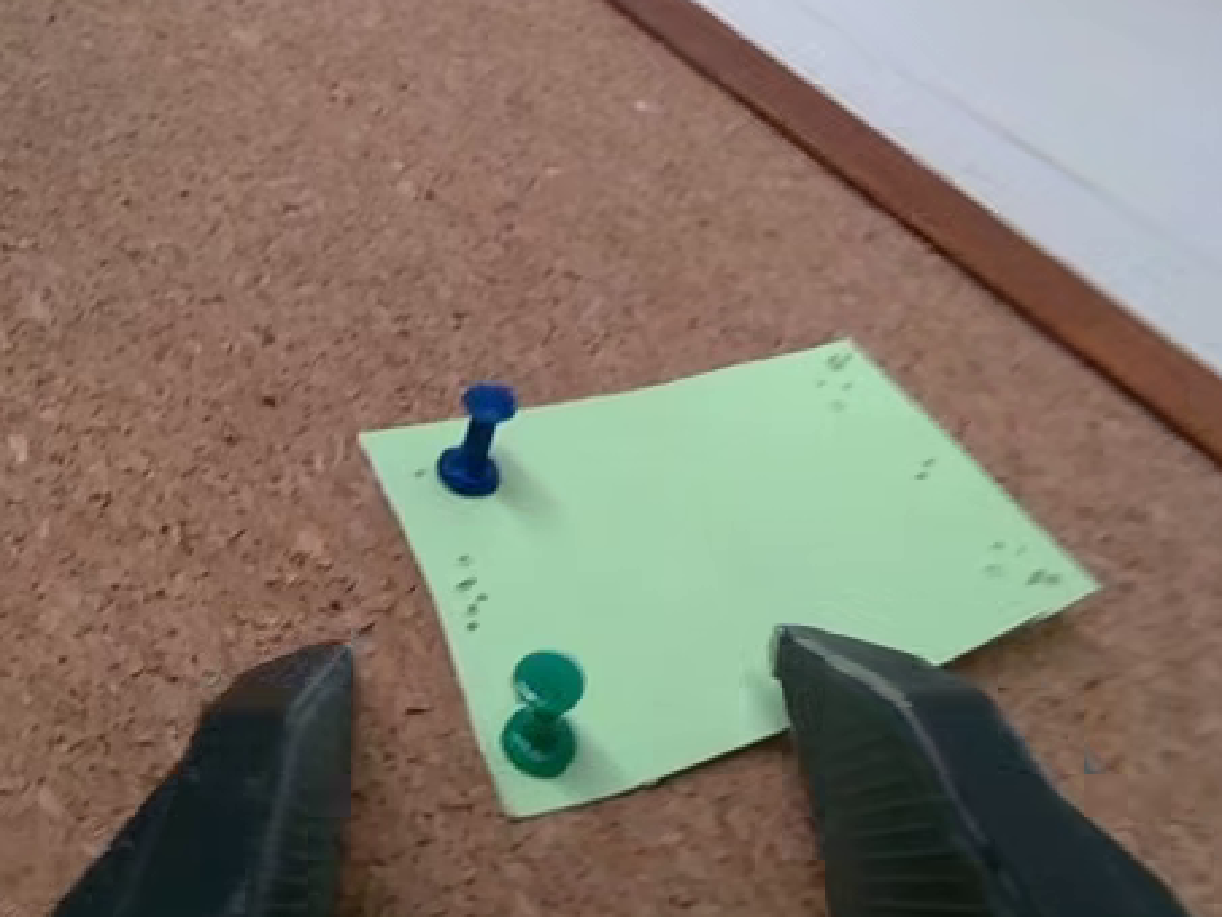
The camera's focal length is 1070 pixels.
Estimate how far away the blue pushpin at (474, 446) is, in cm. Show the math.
True span ≈ 1.4 cm
Endpoints: (462, 495), (489, 385)
Span in the image = √((489 − 462)² + (495 − 385)²) = 113 px
Distance = focal length × true span ÷ span in the image = 1070 × 1.4 ÷ 113 = 13.3 cm
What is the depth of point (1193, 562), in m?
0.14
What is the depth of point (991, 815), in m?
0.07
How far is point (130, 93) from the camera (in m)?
0.17
